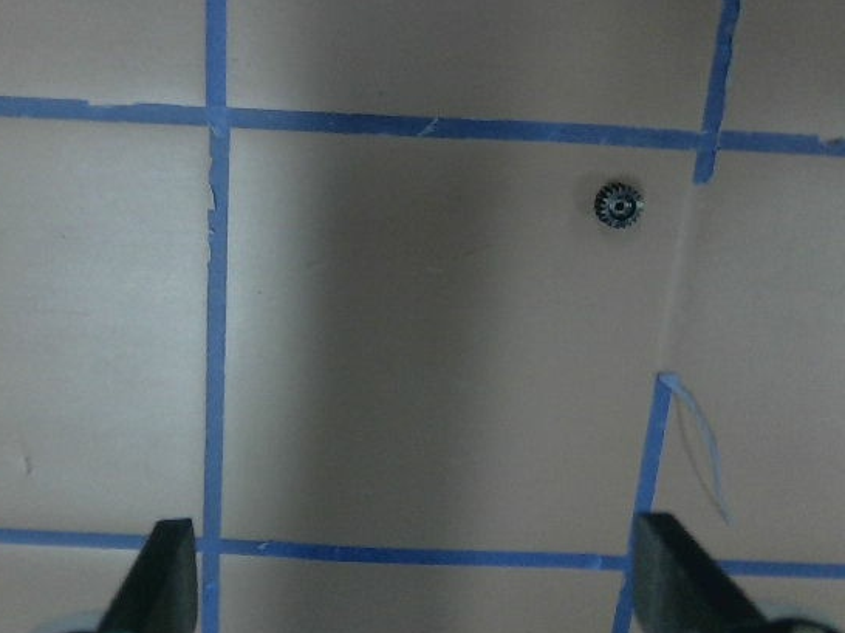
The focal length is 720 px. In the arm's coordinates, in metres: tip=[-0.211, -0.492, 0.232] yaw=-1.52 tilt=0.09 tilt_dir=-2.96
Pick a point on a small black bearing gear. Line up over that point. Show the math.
Small black bearing gear: at (619, 206)
Spot straight below the gripper: (375, 299)
Offset right in the picture ≈ 0.122 m
Offset up in the picture ≈ 0.046 m
Picture right, in the arm's axes = (cos(yaw), sin(yaw)) = (cos(-1.52), sin(-1.52)) = (0.051, -0.999)
Picture up, in the arm's axes = (-sin(yaw), cos(yaw)) = (0.999, 0.051)
Move = offset right × picture right + offset up × picture up = 0.122 × (0.051, -0.999) + 0.046 × (0.999, 0.051) = (0.052, -0.120) m
Goal = tip + move = (-0.211, -0.492) + (0.052, -0.120) = (-0.159, -0.612) m
Distance to move = √(0.052² + (-0.120)²) = 0.131 m
Lined up to begin with (within 0.02 m)? 0.131 ≥ 0.02, so no
